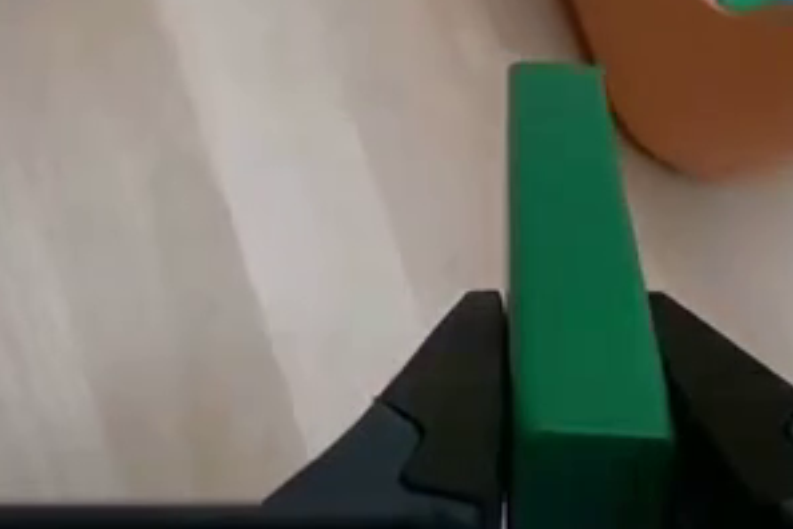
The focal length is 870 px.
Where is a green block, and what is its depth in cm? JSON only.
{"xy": [594, 426], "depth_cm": 7.4}
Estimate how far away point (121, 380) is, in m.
0.228
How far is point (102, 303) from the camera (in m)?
0.232
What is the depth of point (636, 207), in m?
0.317
